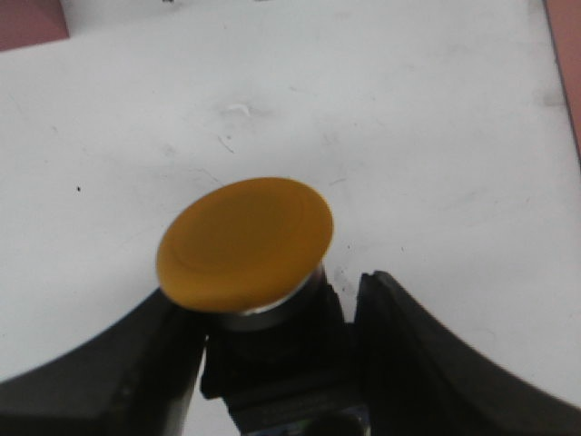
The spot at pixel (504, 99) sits 25.0 centimetres from the camera.
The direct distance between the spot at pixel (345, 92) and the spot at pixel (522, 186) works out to 11.2 centimetres.
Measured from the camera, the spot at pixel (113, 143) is 22.7 centimetres away.
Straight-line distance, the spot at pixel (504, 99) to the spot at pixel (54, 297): 26.0 centimetres.
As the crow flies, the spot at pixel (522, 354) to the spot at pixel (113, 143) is 24.7 centimetres.
